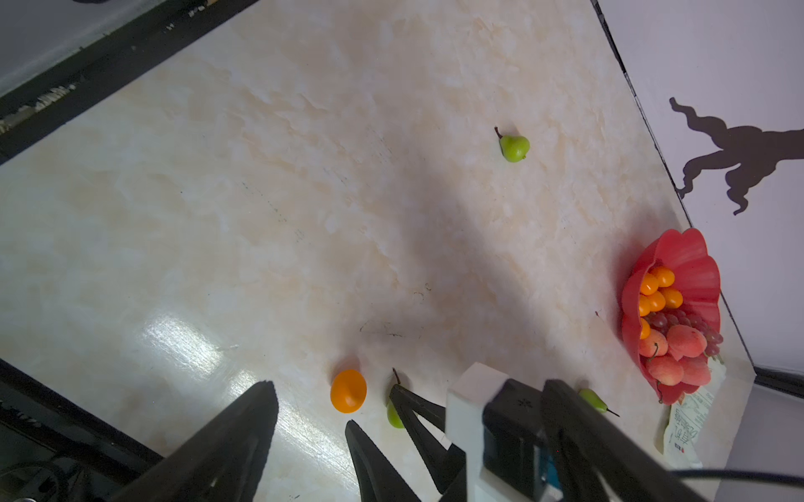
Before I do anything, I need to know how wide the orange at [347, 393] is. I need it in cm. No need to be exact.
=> 3 centimeters
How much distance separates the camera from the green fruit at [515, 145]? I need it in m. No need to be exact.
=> 0.33 meters
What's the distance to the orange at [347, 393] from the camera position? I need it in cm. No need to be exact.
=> 25 centimeters
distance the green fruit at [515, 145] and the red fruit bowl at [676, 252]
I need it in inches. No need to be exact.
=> 15 inches
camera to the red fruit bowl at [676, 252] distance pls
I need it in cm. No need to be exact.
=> 47 centimeters
